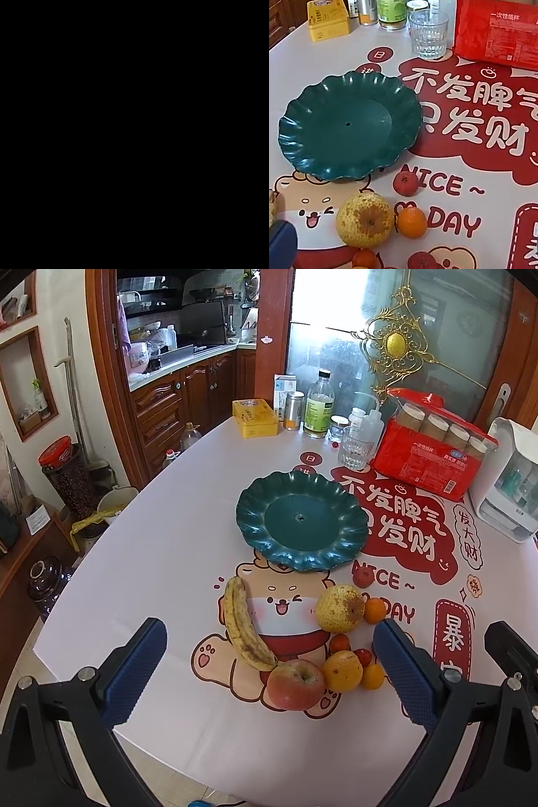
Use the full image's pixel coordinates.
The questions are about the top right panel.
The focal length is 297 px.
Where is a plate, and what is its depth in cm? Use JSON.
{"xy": [351, 128], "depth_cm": 48.4}
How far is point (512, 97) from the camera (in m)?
0.544
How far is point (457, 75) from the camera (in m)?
0.588
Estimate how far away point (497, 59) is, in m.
0.591
